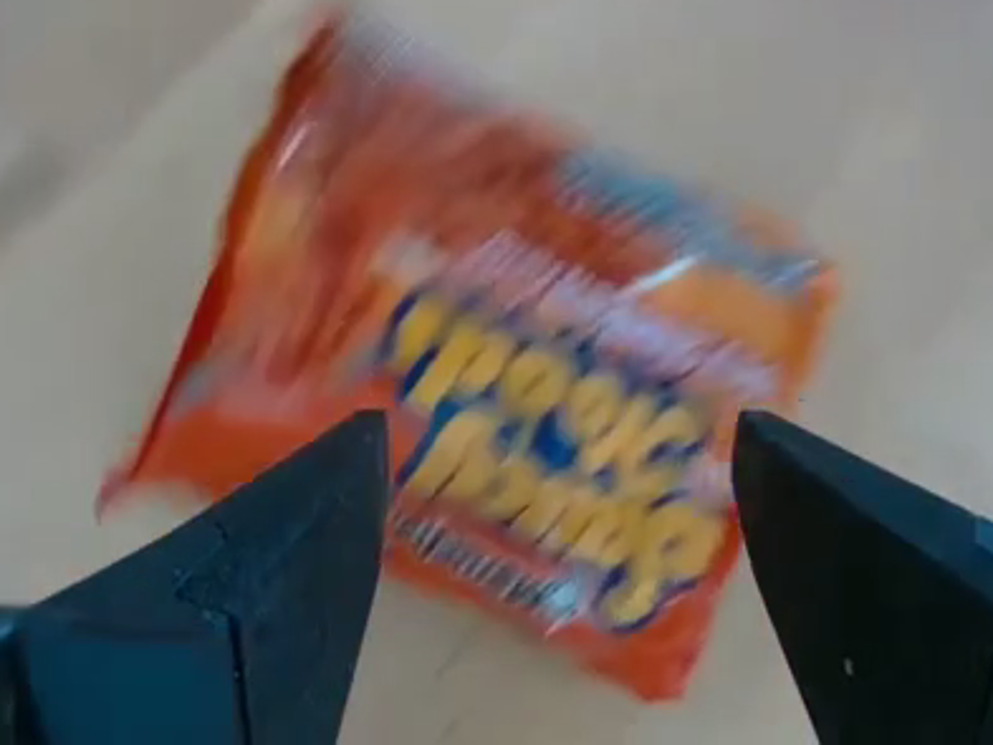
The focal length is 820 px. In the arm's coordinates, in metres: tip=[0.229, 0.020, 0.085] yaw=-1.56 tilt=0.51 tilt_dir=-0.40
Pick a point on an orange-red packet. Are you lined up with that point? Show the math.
Orange-red packet: pixel (488, 443)
Spot straight below the gripper: (458, 423)
Gap right in the picture ≈ 0.006 m
Gap up in the picture ≈ -0.004 m
Picture right, in the arm's axes = (cos(yaw), sin(yaw)) = (cos(-1.56), sin(-1.56)) = (0.011, -1.000)
Picture up, in the arm's axes = (-sin(yaw), cos(yaw)) = (1.000, 0.011)
Move = gap right × picture right + gap up × picture up = 0.006 × (0.011, -1.000) + (-0.004) × (1.000, 0.011) = (-0.004, -0.006) m
New position = tip + move = (0.229, 0.020) + (-0.004, -0.006) = (0.225, 0.014) m
Distance to move = √((-0.004)² + (-0.006)²) = 0.007 m
Lined up (within 0.02 m)? 0.007 < 0.02, so yes
